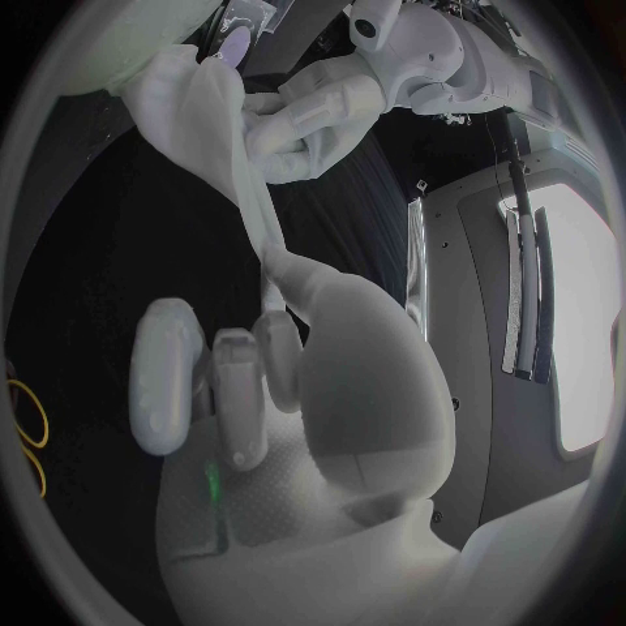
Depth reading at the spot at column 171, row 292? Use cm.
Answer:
38.8 cm
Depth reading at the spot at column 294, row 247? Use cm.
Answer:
71.9 cm
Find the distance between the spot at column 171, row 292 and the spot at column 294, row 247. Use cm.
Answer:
48.7 cm
